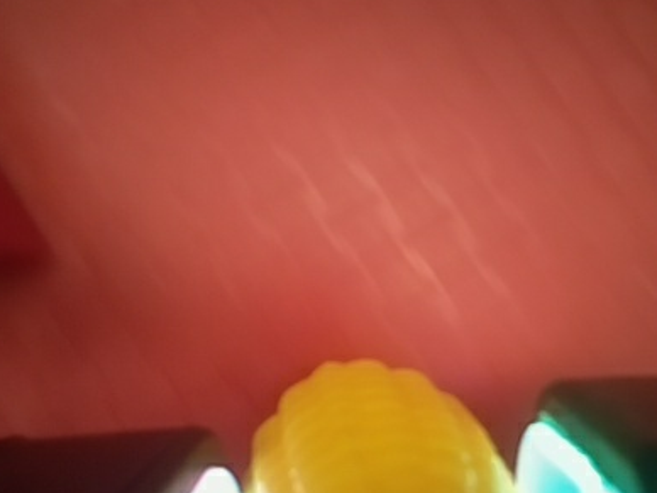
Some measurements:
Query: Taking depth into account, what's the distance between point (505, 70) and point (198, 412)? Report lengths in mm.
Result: 69 mm
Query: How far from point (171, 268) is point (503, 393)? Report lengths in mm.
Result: 52 mm
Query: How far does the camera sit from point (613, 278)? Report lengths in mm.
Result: 82 mm
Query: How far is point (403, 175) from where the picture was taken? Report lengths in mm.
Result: 84 mm
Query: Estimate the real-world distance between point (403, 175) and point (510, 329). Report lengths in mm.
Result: 28 mm
